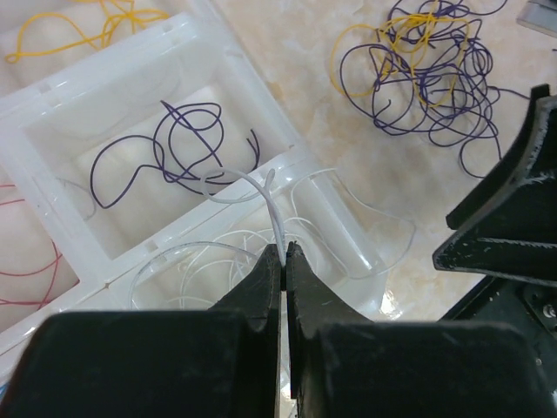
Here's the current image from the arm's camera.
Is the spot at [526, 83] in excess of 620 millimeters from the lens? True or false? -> false
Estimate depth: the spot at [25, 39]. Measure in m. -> 0.282 meters
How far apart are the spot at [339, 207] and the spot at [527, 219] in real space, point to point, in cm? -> 13.3 centimeters
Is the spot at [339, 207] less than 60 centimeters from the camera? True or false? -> true
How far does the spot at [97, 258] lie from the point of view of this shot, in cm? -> 20.9 centimeters
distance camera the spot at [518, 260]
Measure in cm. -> 20.0 centimeters
